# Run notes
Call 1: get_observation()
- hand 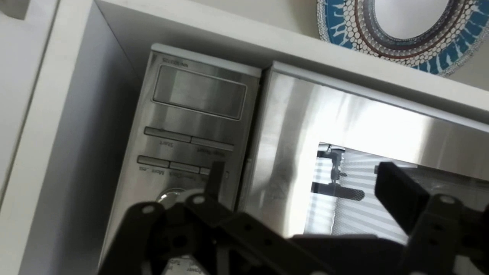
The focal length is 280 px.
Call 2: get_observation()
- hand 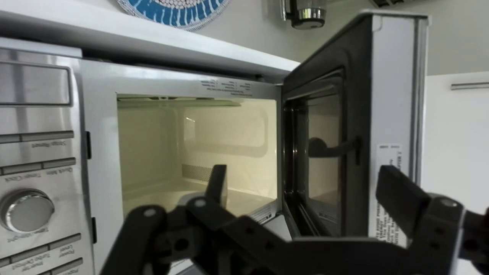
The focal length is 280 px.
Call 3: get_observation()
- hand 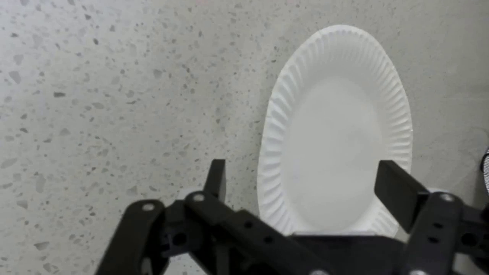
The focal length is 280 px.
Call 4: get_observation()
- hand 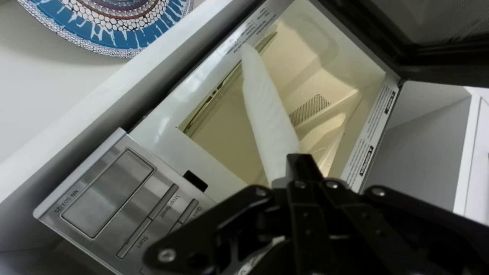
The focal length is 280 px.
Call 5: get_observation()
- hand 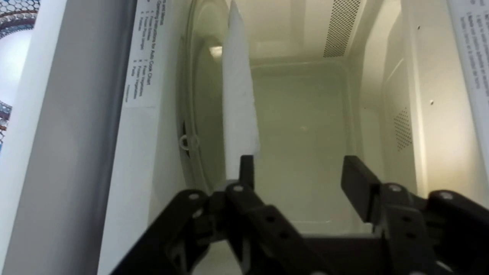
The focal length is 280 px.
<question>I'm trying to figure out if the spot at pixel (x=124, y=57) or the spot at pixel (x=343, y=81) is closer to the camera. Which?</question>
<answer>the spot at pixel (x=124, y=57)</answer>
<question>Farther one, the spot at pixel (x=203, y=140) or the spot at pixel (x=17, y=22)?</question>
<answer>the spot at pixel (x=17, y=22)</answer>
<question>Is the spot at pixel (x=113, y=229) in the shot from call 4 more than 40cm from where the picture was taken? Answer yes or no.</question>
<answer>no</answer>
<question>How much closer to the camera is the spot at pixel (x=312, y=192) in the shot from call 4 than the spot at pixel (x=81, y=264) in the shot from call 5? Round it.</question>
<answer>6cm</answer>
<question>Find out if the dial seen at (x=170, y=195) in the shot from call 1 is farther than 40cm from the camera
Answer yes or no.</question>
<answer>no</answer>
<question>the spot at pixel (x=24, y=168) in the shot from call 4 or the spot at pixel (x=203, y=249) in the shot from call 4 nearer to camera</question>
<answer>the spot at pixel (x=203, y=249) in the shot from call 4</answer>
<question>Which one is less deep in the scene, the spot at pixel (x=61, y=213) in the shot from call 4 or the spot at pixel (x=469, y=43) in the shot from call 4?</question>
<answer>the spot at pixel (x=61, y=213) in the shot from call 4</answer>
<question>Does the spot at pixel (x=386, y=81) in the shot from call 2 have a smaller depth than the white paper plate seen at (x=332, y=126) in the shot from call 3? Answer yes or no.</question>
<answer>yes</answer>
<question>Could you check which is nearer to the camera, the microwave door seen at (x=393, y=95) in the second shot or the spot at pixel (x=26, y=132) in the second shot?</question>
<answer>the microwave door seen at (x=393, y=95) in the second shot</answer>
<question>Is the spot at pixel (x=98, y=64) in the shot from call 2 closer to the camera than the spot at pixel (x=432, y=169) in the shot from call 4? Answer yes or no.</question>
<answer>yes</answer>
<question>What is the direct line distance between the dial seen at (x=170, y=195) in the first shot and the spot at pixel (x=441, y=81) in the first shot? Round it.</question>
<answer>26cm</answer>
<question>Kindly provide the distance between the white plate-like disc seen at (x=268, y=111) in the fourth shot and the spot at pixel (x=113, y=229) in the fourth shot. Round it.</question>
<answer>14cm</answer>
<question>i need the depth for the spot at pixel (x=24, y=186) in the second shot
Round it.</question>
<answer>20cm</answer>
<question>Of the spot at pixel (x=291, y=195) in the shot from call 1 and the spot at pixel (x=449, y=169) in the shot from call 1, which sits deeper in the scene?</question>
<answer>the spot at pixel (x=449, y=169) in the shot from call 1</answer>
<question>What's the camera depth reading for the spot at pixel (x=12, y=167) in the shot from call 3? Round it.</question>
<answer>12cm</answer>
